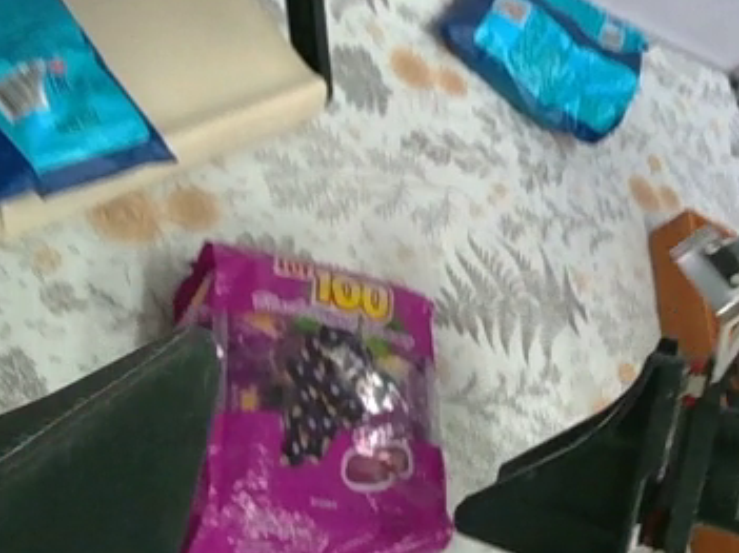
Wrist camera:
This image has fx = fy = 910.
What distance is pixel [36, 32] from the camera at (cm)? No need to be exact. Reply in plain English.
It's about 44 cm away.
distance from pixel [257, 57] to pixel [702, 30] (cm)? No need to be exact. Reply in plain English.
I get 66 cm.
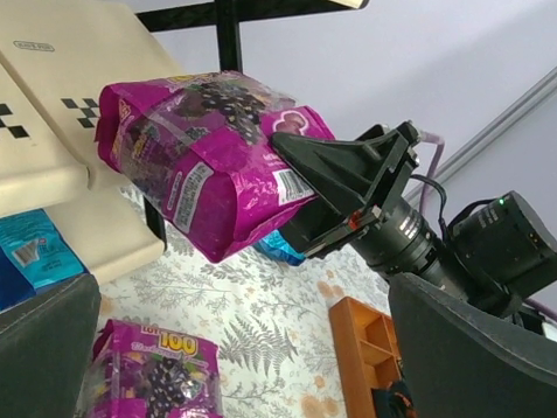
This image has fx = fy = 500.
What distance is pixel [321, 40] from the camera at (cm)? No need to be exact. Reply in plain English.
It's about 85 cm away.
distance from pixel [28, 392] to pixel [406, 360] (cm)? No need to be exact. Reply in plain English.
I get 9 cm.
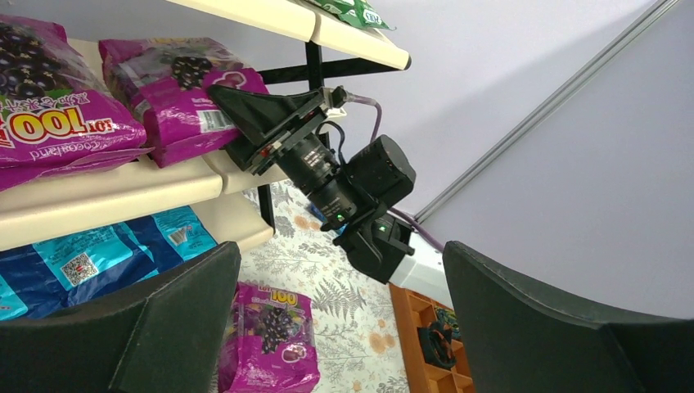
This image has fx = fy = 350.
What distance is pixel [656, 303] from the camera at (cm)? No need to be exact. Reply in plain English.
It's about 74 cm away.
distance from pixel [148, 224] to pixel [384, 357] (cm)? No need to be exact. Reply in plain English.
I get 50 cm.
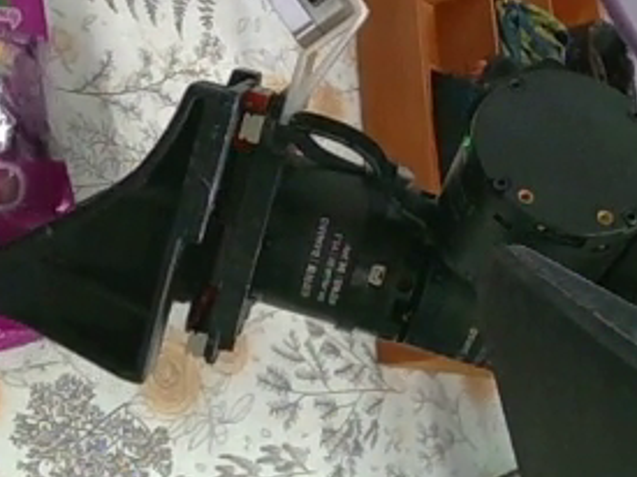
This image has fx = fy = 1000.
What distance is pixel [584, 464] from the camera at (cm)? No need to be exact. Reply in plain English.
It's about 12 cm away.
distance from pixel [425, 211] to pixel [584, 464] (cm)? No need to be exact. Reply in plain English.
I get 23 cm.
